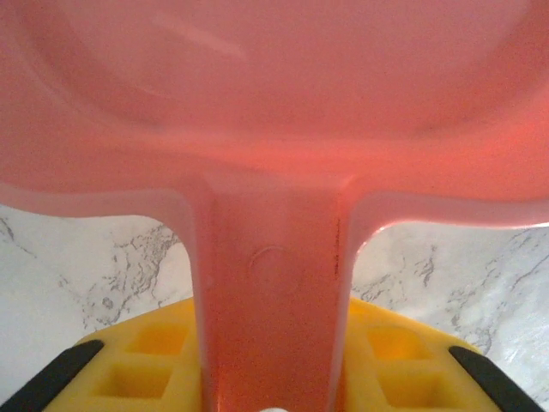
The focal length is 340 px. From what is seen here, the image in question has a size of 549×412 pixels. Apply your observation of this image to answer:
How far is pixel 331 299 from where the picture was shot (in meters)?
0.059

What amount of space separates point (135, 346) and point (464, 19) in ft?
0.319

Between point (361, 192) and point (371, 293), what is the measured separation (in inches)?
2.90

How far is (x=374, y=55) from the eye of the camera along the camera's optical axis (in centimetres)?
7.6

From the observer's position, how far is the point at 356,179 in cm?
5.7

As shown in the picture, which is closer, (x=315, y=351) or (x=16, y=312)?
(x=315, y=351)

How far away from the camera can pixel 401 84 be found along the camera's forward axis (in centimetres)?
7.8

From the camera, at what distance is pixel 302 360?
0.210ft

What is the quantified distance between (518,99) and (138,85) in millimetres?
87

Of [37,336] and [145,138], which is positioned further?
[37,336]

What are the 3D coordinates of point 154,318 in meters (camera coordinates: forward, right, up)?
(0.073, -0.026, -0.025)

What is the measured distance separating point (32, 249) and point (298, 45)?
0.106m

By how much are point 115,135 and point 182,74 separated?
0.022m

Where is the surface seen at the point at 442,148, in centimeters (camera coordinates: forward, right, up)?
(7.3, 3.7, 1.2)

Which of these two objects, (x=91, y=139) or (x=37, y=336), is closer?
(x=91, y=139)

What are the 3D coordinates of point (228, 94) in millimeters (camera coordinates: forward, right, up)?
(80, -11, 26)

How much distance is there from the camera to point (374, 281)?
11.3 centimetres

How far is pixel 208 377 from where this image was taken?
6.1cm

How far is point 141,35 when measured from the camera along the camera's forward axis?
77mm

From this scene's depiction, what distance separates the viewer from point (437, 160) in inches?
2.67

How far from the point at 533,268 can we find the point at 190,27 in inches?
4.90
